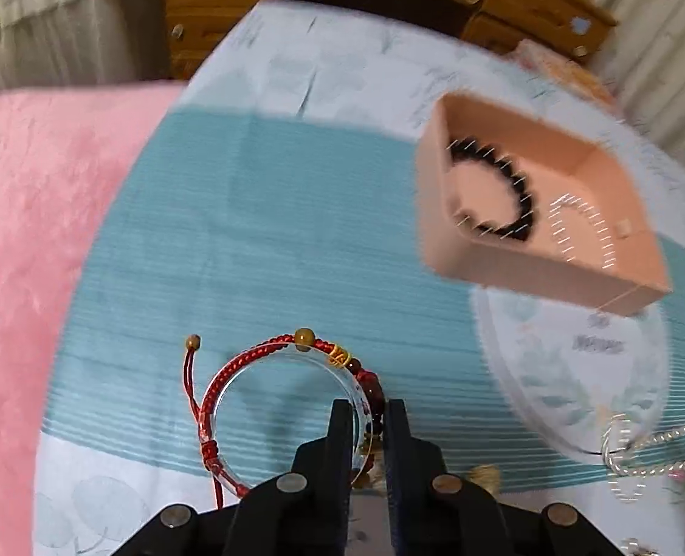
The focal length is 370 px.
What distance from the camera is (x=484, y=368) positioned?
0.19m

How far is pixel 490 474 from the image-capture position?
0.518 ft

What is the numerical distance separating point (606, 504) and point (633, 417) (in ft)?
0.22

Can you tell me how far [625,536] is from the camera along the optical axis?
149mm

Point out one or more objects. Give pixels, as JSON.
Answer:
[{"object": "clear bangle", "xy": [278, 411]}, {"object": "red cord bracelet", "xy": [225, 376]}]

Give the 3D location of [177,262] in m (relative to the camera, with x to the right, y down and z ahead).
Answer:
(-0.088, -0.010, 0.187)

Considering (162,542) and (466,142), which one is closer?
(162,542)

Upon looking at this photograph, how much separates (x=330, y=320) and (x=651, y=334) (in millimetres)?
259

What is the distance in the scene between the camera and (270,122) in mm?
243

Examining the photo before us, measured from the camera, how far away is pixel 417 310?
0.20m

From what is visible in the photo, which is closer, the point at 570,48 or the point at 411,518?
the point at 411,518

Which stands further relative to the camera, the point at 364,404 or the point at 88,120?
the point at 88,120

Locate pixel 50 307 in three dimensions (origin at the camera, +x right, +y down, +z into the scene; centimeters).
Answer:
(-28.5, 1.9, 28.1)

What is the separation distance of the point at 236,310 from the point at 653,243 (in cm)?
28.2

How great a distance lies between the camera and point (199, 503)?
0.450 feet

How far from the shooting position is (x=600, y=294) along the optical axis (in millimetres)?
202

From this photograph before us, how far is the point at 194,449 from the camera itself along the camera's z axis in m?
0.15

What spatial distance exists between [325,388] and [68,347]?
0.14 metres
